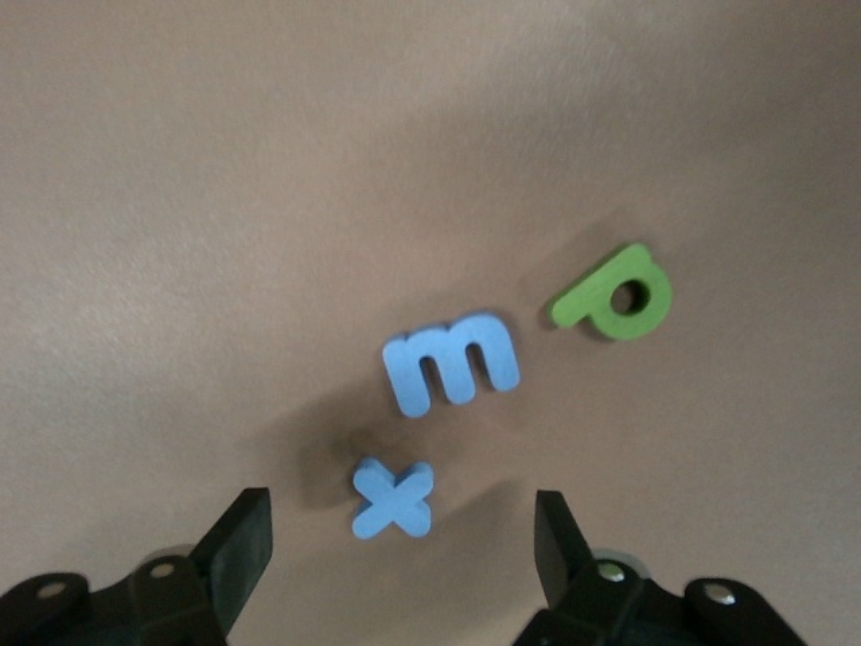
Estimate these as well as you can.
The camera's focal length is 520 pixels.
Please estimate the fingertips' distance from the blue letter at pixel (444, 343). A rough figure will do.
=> Roughly 6 centimetres
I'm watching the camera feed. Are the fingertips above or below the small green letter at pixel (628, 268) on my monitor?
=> Below
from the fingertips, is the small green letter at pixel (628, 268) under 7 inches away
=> Yes
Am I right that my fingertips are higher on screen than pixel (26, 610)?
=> Yes
